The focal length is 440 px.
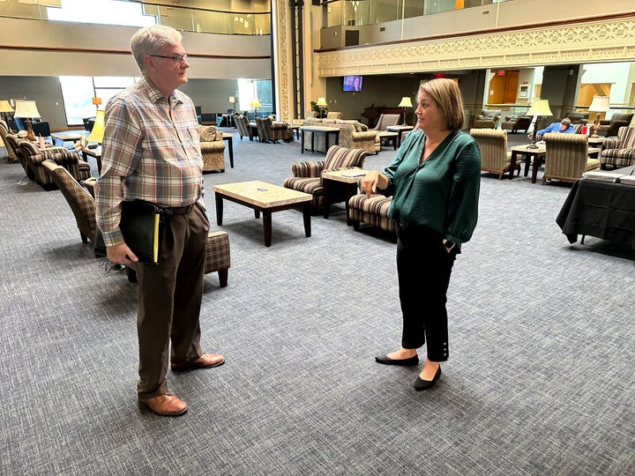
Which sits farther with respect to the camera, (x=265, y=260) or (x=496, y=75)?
(x=496, y=75)

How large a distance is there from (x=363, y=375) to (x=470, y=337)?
2.64 ft

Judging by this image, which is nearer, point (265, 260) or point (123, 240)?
point (123, 240)

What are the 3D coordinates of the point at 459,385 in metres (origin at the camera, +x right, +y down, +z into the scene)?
(0.73, 0.76, 2.27)

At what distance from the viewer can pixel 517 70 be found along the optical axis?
19312 millimetres

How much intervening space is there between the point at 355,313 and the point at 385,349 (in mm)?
481

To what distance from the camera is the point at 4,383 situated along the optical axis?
2322 millimetres

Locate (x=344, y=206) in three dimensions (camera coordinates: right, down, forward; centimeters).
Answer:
(37, -43, 604)

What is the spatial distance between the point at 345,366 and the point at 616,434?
1280 mm

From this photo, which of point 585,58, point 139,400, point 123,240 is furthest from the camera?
point 585,58

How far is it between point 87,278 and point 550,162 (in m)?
6.73

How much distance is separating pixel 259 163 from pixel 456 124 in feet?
27.2

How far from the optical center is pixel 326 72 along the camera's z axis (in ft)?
54.3

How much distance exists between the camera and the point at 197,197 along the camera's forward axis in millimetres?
1970

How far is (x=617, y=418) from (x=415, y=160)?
4.96 ft

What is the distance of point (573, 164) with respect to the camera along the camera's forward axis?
6.74 metres

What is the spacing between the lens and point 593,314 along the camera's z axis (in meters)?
2.99

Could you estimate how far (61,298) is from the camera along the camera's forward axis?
3.33 metres

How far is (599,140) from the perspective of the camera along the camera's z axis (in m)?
8.38

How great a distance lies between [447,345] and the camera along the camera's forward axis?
2162mm

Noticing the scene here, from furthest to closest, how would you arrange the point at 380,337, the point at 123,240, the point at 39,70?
1. the point at 39,70
2. the point at 380,337
3. the point at 123,240

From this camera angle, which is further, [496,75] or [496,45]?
[496,75]

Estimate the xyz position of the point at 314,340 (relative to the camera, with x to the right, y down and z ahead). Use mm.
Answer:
(-19, 630, 2697)
